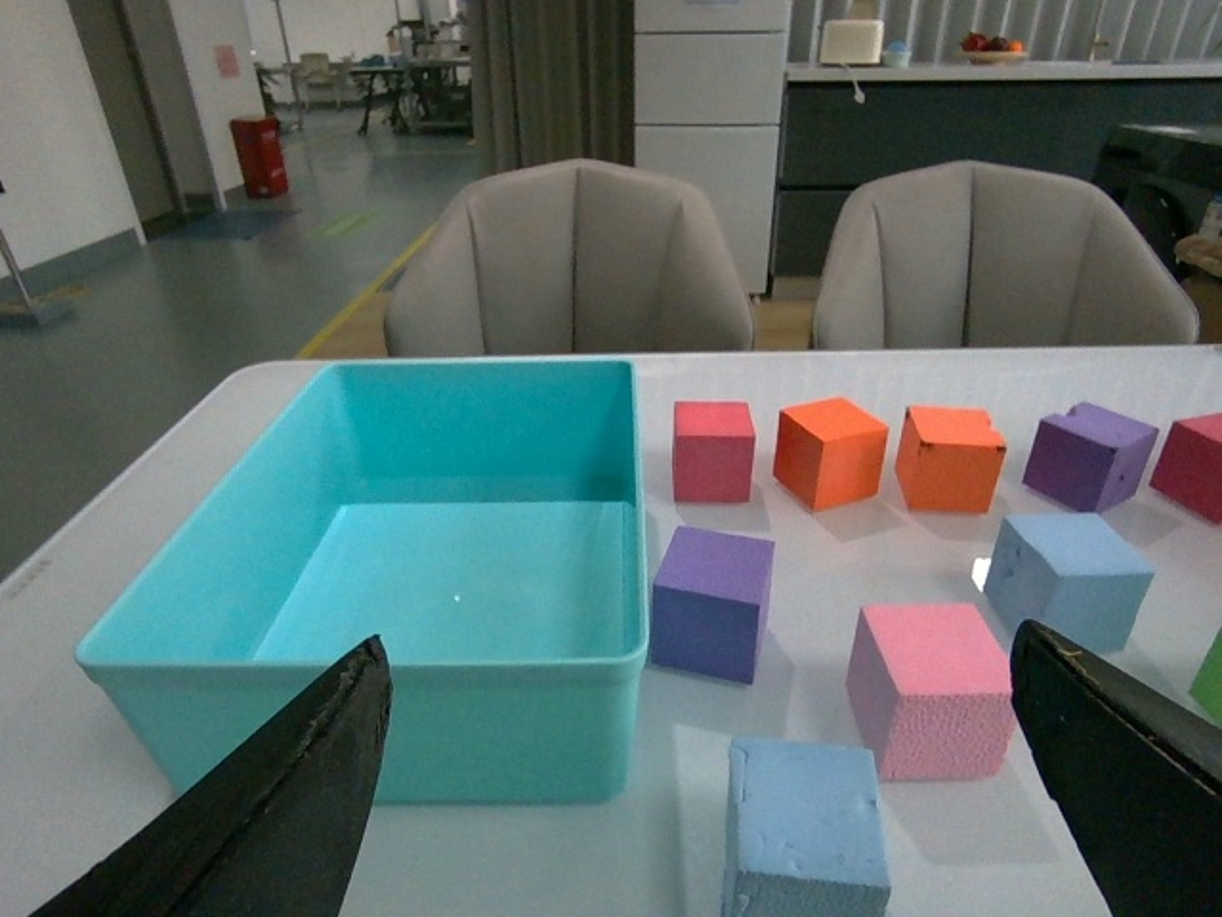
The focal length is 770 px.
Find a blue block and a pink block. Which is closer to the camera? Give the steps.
Blue block: pixel (804, 822), depth: about 28.7 cm
Pink block: pixel (927, 686), depth: about 34.4 cm
Depths: 28.7 < 34.4
Answer: blue block
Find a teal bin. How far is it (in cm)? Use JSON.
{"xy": [443, 507], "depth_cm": 59.4}
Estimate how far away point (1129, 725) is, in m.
0.079
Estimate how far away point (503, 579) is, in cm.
51.8
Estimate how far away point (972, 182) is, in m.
1.035
